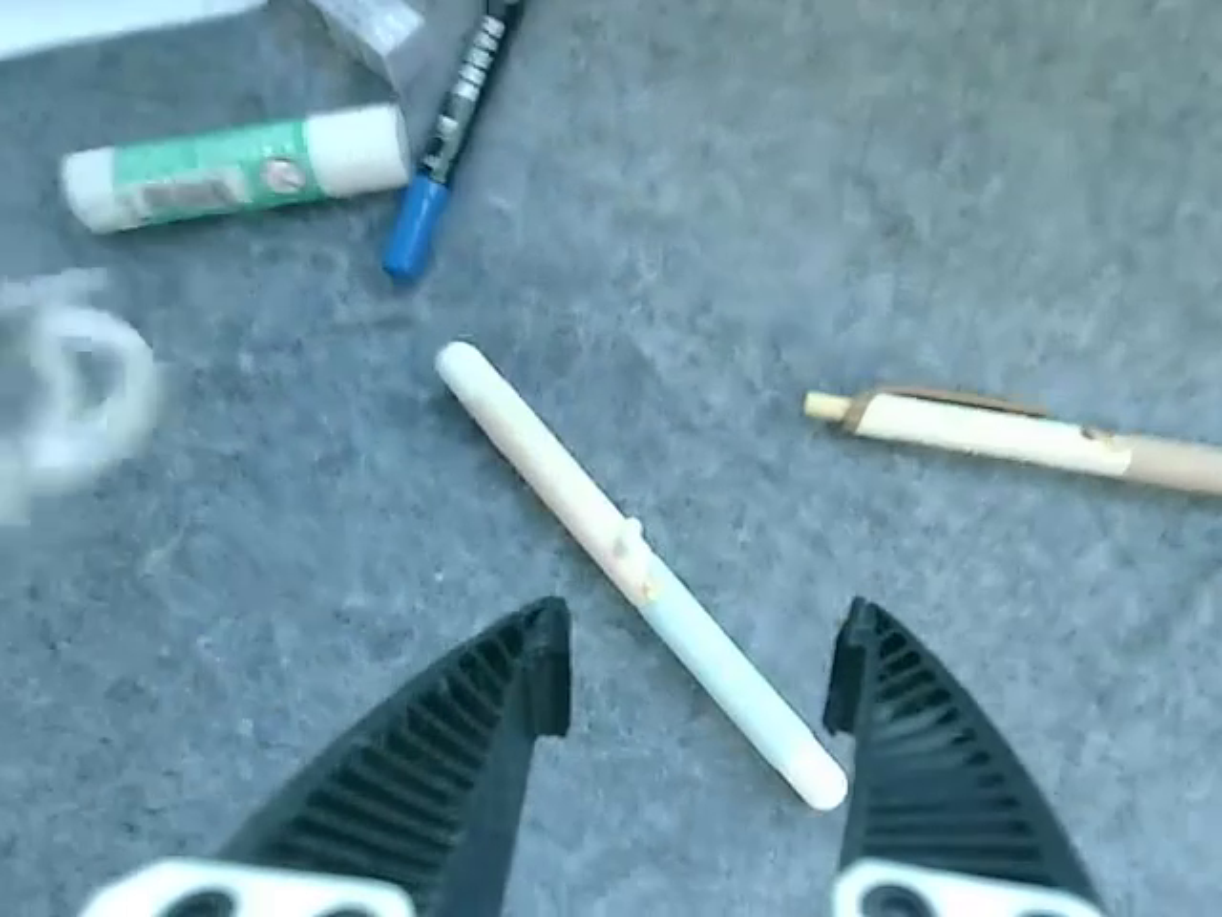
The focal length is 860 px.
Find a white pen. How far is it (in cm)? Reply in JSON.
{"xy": [631, 562], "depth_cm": 20.3}
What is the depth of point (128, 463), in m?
0.211
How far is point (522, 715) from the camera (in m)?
0.112
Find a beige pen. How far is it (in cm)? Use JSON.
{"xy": [1022, 436], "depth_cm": 21.0}
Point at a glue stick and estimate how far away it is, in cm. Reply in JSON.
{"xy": [239, 170], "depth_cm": 20.9}
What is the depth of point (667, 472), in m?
0.213
